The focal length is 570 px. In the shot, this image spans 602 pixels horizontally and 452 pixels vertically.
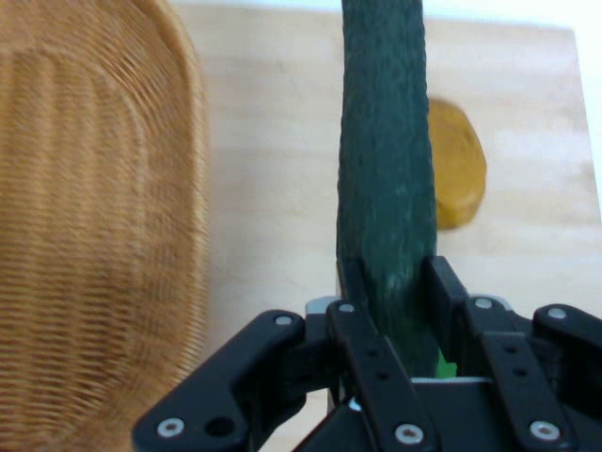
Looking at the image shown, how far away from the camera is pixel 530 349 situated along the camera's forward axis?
0.119 meters

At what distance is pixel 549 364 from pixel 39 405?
0.299m

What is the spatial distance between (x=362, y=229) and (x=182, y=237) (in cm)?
18.7

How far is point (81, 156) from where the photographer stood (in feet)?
1.260

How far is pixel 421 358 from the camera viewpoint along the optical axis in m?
0.180

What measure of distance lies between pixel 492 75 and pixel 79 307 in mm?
332

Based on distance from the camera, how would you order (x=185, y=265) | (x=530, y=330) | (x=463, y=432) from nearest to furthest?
(x=463, y=432)
(x=530, y=330)
(x=185, y=265)

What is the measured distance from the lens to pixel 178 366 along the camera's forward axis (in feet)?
0.988

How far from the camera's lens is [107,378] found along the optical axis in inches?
13.66

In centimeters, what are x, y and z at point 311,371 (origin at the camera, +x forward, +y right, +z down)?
(14.5, 0.3, 3.7)

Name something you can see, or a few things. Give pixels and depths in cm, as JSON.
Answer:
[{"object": "amber-yellow pepper", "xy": [458, 165], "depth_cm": 35.5}, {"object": "long dark green cucumber", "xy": [388, 169], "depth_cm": 19.2}, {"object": "wooden cutting board", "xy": [273, 140], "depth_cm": 39.9}, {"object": "woven basket", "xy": [85, 234], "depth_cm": 37.0}]

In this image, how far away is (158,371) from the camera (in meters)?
0.341

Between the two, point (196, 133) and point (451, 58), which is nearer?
point (196, 133)

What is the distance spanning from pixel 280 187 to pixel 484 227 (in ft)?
0.470

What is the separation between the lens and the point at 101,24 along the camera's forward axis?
391 millimetres

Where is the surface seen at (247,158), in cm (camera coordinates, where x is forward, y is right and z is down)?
(39.4, -3.7, -4.6)

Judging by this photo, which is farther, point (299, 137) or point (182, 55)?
point (299, 137)

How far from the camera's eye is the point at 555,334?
14.3 cm
